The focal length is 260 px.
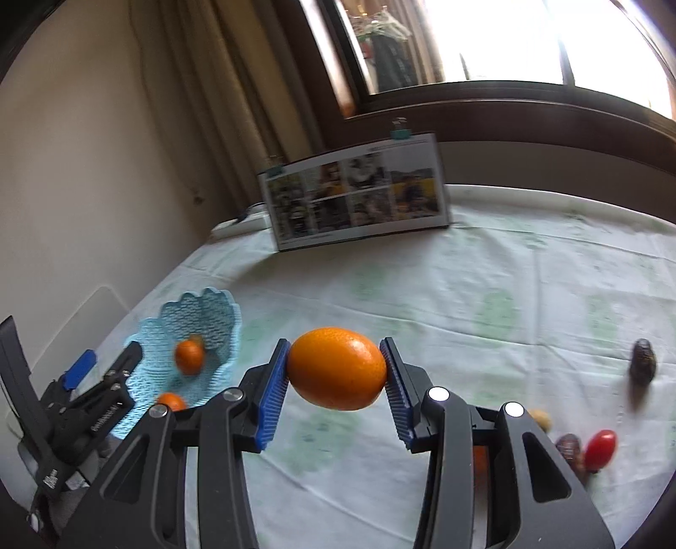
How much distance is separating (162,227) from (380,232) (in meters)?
0.805

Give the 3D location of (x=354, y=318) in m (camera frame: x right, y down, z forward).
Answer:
(0.020, 0.043, 0.273)

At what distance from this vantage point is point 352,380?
0.293 ft

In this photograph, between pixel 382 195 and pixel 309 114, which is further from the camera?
pixel 309 114

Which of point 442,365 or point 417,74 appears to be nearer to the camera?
point 442,365

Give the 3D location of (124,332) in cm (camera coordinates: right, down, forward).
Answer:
(-45.8, 11.8, 41.5)

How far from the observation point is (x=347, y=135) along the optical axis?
0.767m

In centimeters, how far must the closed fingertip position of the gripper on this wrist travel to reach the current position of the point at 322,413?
10.0

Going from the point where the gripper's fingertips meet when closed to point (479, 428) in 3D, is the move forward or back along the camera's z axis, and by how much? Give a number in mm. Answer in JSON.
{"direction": "back", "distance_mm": 70}

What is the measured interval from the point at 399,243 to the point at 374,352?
286 millimetres

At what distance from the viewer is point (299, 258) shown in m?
0.417

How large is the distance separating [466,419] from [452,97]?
851 mm

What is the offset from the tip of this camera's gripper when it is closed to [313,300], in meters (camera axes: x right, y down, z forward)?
(-0.028, -0.009, 0.191)

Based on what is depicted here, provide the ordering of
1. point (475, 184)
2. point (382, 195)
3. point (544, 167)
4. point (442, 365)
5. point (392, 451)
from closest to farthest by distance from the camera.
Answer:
1. point (392, 451)
2. point (442, 365)
3. point (382, 195)
4. point (544, 167)
5. point (475, 184)

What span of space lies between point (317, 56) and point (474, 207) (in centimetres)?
69.7

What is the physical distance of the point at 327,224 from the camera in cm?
41.3

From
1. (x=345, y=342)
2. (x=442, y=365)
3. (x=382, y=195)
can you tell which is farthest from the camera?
(x=382, y=195)

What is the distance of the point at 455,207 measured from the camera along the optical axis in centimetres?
39.0

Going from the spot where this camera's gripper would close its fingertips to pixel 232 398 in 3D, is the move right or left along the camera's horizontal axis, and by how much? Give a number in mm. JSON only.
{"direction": "left", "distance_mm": 33}

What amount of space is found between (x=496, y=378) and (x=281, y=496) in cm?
19.0

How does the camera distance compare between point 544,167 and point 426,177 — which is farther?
point 544,167

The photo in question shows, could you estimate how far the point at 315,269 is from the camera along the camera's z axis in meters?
0.376

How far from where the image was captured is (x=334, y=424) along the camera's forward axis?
18.3 centimetres

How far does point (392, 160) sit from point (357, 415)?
1.091ft

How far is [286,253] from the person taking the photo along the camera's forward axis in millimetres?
448

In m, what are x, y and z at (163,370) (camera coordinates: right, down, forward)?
(-0.235, 0.125, 0.280)

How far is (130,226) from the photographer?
0.677 m
